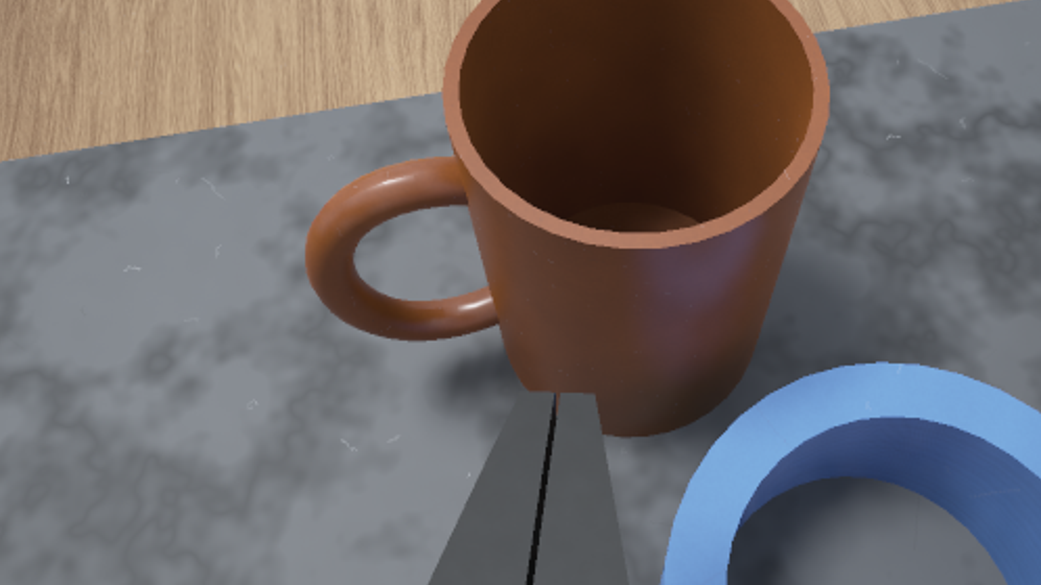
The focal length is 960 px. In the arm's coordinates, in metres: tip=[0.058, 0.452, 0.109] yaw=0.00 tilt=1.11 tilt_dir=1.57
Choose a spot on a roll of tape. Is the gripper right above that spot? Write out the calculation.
Roll of tape: pixel (966, 469)
Going straight down, the gripper lands at: (584, 572)
Offset right in the image ≈ 0.087 m
Offset up in the image ≈ 0.020 m
Image right, in the arm's axes = (cos(yaw), sin(yaw)) = (cos(0.00), sin(0.00)) = (1.000, 0.000)
Image up, in the arm's axes = (-sin(yaw), cos(yaw)) = (0.000, 1.000)
Move = offset right × image right + offset up × image up = 0.087 × (1.000, 0.000) + 0.020 × (0.000, 1.000) = (0.087, 0.020) m
New position = tip + move = (0.058, 0.452) + (0.087, 0.020) = (0.145, 0.472) m
Distance to move = √(0.087² + 0.020²) = 0.089 m
Lined up (within 0.02 m)? 0.089 ≥ 0.02, so no
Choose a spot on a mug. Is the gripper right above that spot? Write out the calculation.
Mug: pixel (611, 143)
Going straight down, the gripper lands at: (584, 572)
Offset right in the image ≈ 0.002 m
Offset up in the image ≈ 0.102 m
Image right, in the arm's axes = (cos(yaw), sin(yaw)) = (cos(0.00), sin(0.00)) = (1.000, 0.000)
Image up, in the arm's axes = (-sin(yaw), cos(yaw)) = (0.000, 1.000)
Move = offset right × image right + offset up × image up = 0.002 × (1.000, 0.000) + 0.102 × (0.000, 1.000) = (0.002, 0.102) m
New position = tip + move = (0.058, 0.452) + (0.002, 0.102) = (0.060, 0.554) m
Distance to move = √(0.002² + 0.102²) = 0.102 m
Lined up (within 0.02 m)? 0.102 ≥ 0.02, so no
